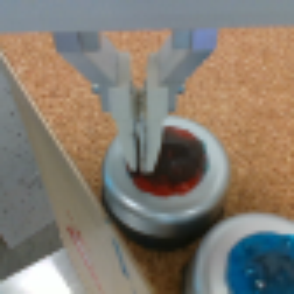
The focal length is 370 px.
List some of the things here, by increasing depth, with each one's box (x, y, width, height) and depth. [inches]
1. silver round container: [182, 214, 112, 80], 6.1 in
2. silver round container: [102, 116, 129, 132], 6.9 in
3. cardboard box: [0, 56, 150, 238], 12.1 in

